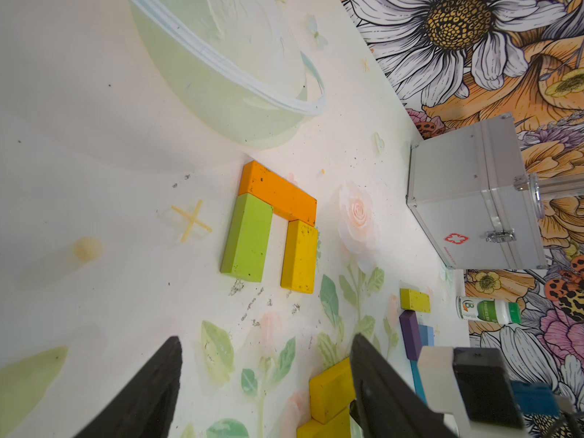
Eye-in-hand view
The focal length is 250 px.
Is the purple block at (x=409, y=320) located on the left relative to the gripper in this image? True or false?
False.
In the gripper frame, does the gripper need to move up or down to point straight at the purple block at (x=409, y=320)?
Down.
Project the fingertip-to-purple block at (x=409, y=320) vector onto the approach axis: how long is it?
About 195 millimeters.
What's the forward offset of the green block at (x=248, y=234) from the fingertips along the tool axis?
About 100 millimeters.
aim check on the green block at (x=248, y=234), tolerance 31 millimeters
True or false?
True.
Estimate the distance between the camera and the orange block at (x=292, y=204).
About 230 millimeters.
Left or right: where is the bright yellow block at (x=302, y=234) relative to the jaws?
Right.
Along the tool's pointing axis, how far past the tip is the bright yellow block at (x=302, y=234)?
About 135 millimeters.
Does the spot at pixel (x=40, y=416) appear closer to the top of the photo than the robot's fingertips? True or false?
False.
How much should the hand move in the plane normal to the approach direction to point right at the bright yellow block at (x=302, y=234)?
31 millimeters to the right, then 34 millimeters down.
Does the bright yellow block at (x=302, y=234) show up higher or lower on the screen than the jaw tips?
Higher.
